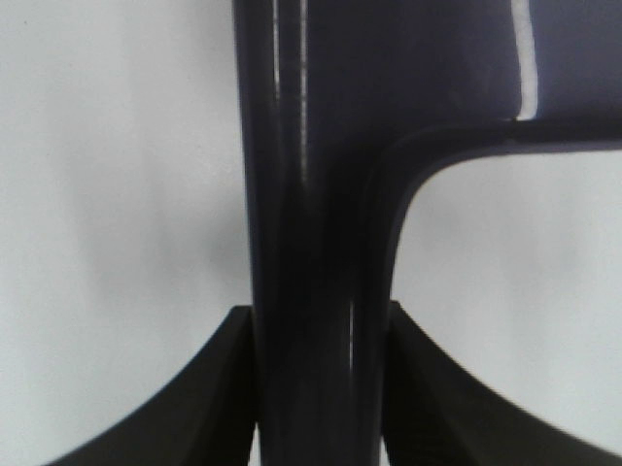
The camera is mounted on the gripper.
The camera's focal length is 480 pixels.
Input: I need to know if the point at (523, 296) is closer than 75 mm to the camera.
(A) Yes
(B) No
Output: B
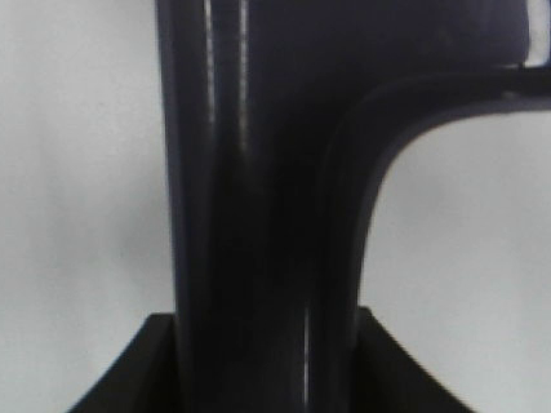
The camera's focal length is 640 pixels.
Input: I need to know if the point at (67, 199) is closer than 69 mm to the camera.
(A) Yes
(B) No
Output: B
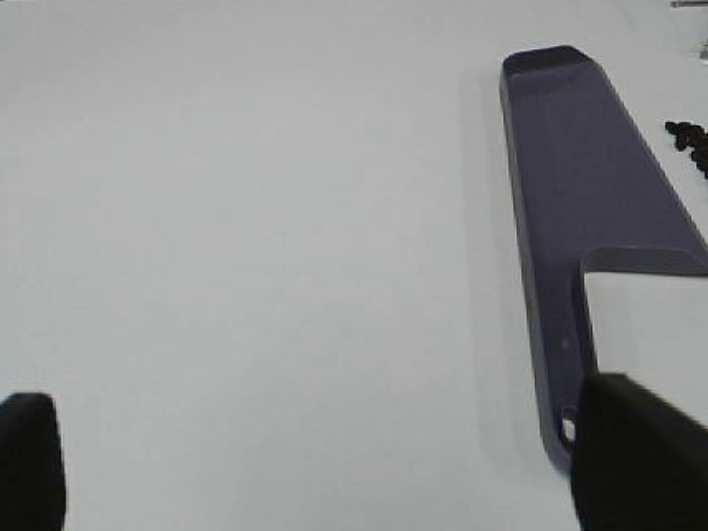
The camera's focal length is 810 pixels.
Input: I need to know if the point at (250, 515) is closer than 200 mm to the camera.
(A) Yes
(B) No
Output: B
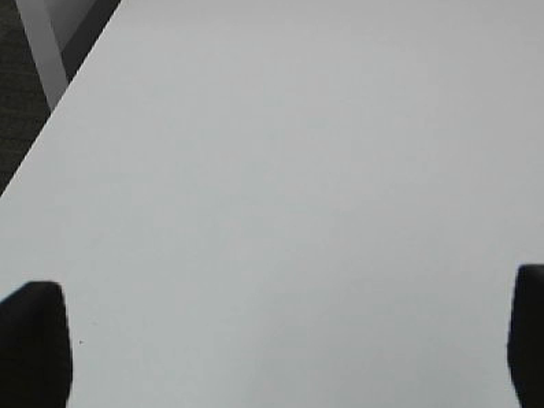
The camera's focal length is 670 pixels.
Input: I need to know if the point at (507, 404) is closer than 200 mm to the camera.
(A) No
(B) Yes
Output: A
